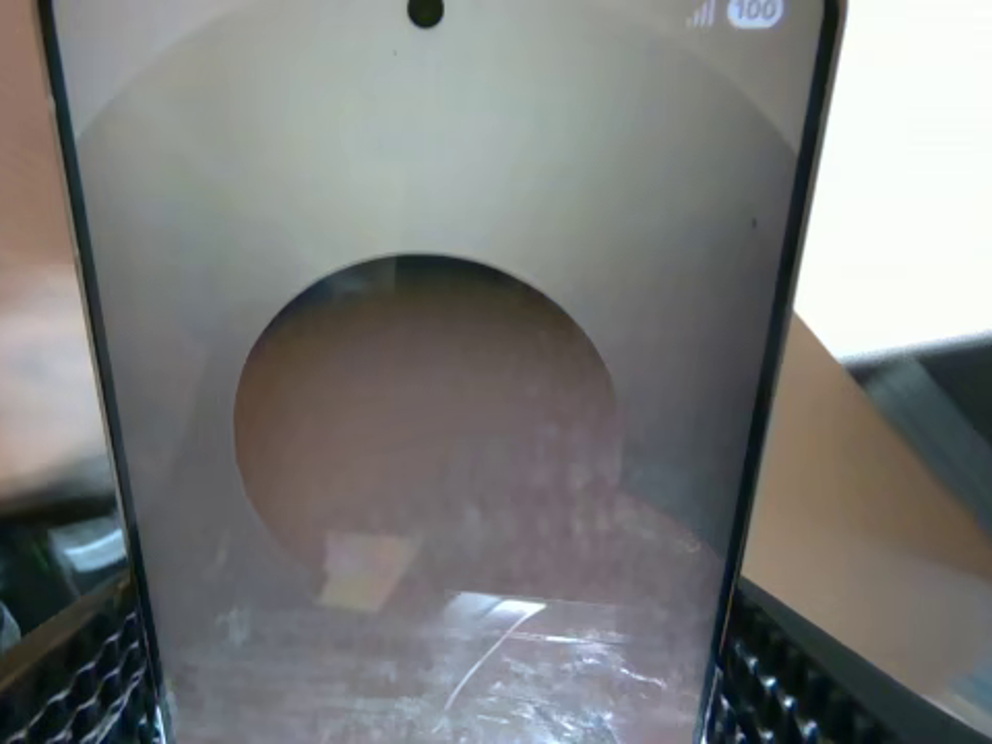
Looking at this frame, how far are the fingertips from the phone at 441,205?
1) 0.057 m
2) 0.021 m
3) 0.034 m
1)
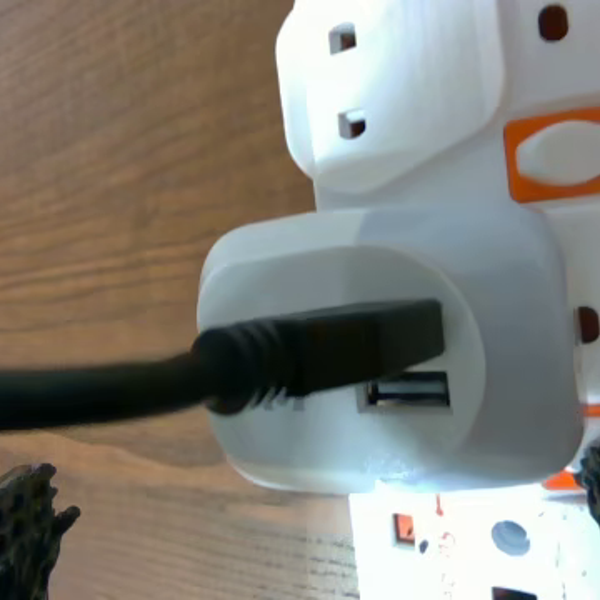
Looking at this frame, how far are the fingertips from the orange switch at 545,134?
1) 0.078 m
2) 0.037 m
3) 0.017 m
1)
